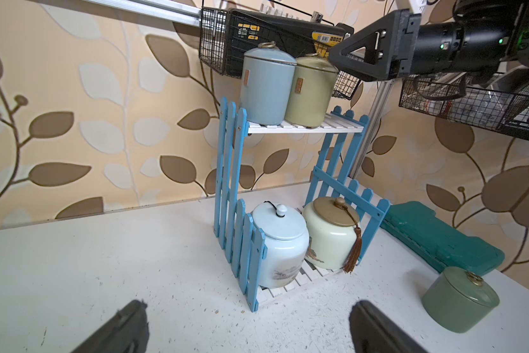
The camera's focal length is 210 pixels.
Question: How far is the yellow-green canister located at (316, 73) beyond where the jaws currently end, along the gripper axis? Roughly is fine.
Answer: roughly 31 centimeters

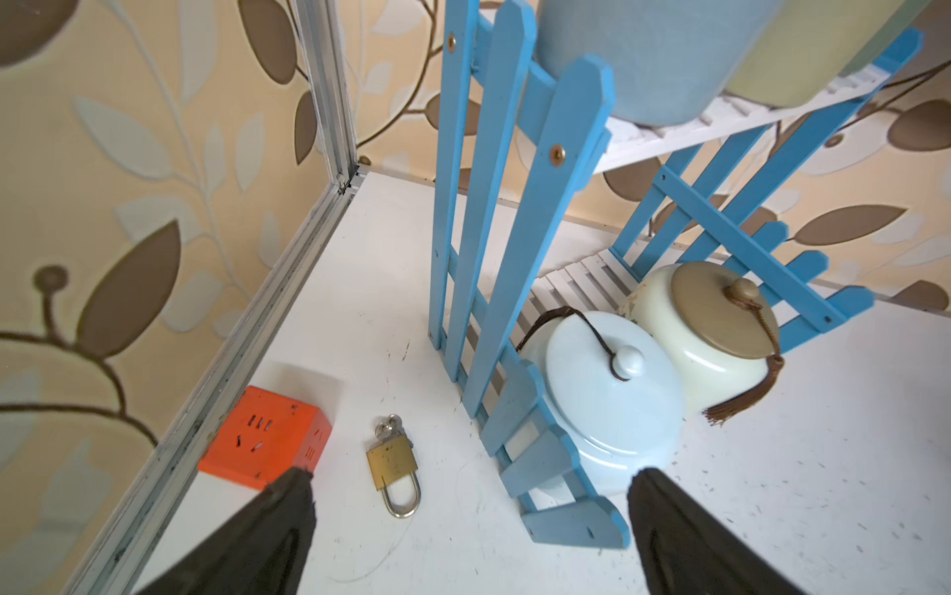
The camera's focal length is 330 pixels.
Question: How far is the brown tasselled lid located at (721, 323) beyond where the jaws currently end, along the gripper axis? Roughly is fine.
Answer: roughly 18 centimeters

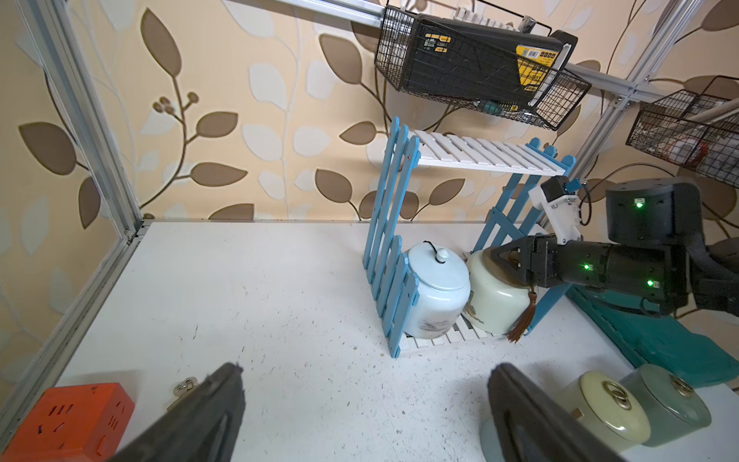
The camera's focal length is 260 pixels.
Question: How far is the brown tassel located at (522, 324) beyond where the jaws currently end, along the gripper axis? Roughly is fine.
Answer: roughly 26 centimeters

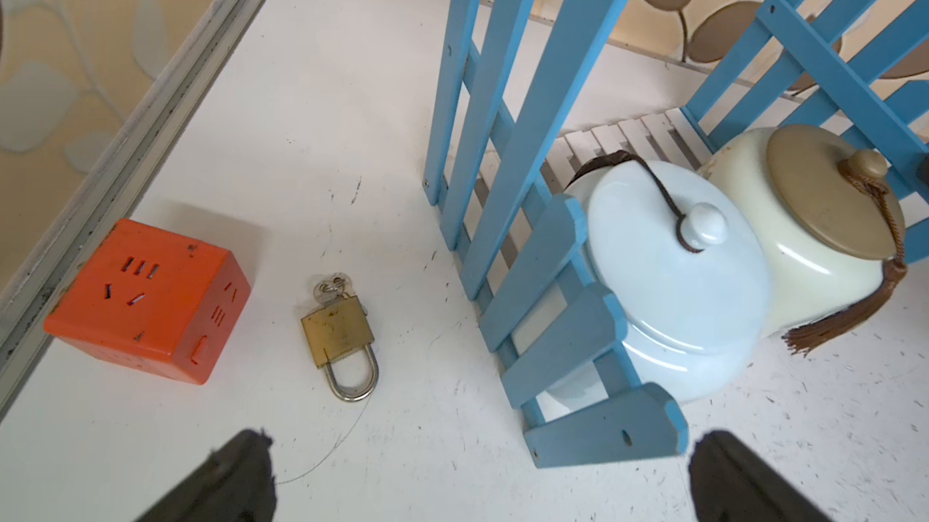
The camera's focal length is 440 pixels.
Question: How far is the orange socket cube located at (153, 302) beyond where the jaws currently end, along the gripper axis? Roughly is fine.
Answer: roughly 11 centimeters

